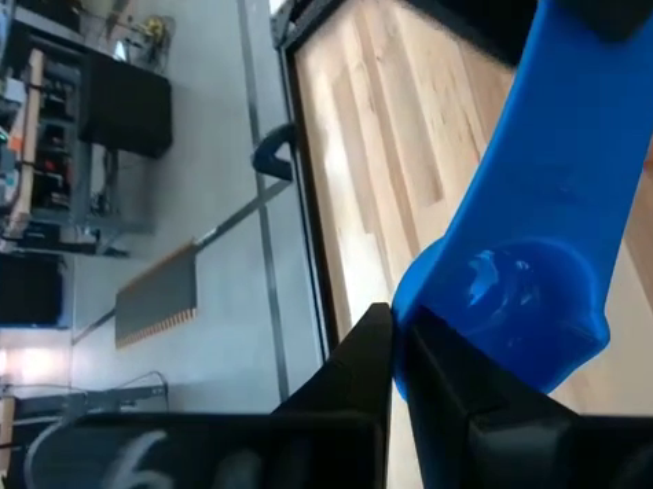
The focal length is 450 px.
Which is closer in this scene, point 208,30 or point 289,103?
point 289,103

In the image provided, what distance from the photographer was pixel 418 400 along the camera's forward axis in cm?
8.4

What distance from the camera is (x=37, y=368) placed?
176.95 inches

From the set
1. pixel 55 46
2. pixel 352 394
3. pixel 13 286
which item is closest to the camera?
pixel 352 394

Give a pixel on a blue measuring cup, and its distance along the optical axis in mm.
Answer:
(523, 291), 109 mm

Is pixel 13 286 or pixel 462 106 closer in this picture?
pixel 462 106

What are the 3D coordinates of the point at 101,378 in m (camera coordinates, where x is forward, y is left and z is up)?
(4.099, 2.003, -1.198)

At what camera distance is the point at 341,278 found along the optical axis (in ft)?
1.773

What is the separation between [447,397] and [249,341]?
2.360 m

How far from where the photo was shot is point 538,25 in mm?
79

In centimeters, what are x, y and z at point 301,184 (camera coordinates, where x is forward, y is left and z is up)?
(60.4, 3.2, 8.0)

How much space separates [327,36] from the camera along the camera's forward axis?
2.060ft

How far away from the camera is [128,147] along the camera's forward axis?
3.447 m

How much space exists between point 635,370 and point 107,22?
212.33 inches

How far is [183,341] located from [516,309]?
120.60 inches

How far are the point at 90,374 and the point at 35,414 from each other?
1.628m

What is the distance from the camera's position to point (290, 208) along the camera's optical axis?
2189mm

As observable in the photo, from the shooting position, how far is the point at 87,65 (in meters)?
3.204
